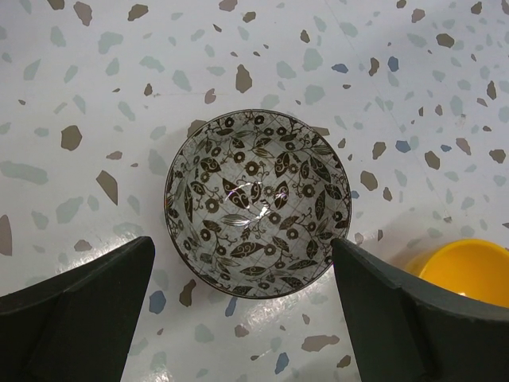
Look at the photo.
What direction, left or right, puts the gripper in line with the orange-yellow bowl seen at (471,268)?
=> The orange-yellow bowl seen at (471,268)? right.
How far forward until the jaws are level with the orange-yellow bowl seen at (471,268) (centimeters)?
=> That'd be 3.4 cm.
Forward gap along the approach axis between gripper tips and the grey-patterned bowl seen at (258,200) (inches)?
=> Looks like 2.9 in.
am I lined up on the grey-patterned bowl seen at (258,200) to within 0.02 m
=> no
